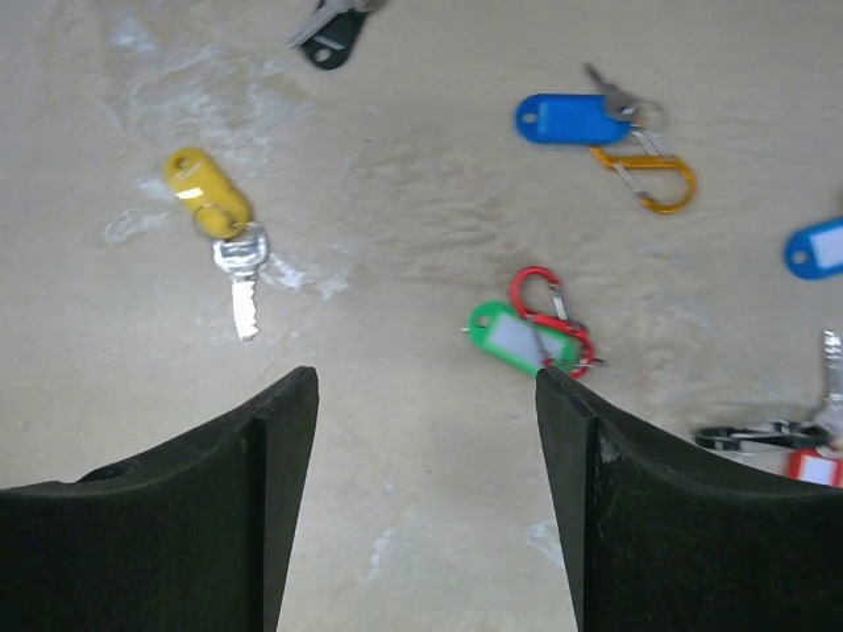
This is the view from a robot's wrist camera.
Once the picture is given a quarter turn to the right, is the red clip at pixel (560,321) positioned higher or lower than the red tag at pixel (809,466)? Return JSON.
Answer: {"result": "higher"}
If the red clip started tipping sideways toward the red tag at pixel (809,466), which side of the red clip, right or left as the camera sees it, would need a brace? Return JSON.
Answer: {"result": "right"}
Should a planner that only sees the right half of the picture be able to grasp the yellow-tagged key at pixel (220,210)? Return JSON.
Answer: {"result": "no"}
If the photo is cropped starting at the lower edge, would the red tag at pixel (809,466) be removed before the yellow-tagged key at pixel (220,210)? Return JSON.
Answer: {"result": "yes"}
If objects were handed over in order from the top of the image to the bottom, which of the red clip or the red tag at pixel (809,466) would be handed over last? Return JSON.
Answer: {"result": "the red tag"}
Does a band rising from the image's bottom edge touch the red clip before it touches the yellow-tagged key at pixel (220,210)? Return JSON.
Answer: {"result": "yes"}
